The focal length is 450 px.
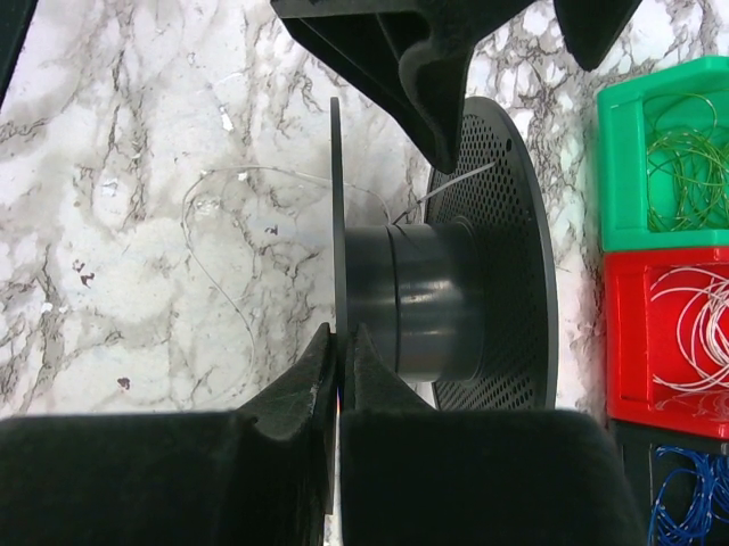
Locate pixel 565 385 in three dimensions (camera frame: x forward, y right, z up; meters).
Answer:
(0.349, 0.155, -0.086)

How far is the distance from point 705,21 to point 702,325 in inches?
10.00

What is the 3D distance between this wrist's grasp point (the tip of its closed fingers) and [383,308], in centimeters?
4.3

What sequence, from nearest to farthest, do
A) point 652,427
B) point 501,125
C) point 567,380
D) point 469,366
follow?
1. point 501,125
2. point 469,366
3. point 652,427
4. point 567,380

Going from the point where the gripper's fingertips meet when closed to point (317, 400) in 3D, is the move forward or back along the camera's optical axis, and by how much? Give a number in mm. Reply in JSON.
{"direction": "back", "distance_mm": 65}

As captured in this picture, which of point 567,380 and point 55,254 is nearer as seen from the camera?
point 55,254

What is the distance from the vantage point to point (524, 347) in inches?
6.03

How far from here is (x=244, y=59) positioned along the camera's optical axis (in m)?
0.333

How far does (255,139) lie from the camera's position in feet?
1.089

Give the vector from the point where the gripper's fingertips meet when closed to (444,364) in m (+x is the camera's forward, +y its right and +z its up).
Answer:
(0.052, 0.040, -0.020)

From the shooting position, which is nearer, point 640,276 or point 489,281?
point 489,281

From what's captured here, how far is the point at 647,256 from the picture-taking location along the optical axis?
0.305 meters

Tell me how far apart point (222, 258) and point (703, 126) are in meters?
0.395

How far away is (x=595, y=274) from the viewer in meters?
0.354

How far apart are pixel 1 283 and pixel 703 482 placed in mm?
546

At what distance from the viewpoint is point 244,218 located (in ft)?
1.082

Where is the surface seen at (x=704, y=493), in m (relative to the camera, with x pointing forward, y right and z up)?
(0.346, 0.263, -0.170)

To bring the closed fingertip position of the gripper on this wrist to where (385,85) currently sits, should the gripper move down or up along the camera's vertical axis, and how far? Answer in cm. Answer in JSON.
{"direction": "up", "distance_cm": 8.2}

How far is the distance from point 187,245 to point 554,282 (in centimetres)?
26.9

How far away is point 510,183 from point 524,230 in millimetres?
20

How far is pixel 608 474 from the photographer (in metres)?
0.031

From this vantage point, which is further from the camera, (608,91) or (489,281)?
(608,91)

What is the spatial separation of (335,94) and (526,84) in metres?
0.153

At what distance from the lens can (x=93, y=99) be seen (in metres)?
0.322

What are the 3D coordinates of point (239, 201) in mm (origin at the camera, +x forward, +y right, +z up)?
(330, -95, 55)

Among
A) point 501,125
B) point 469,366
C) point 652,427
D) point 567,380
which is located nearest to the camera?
point 501,125

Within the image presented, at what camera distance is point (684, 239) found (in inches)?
11.39
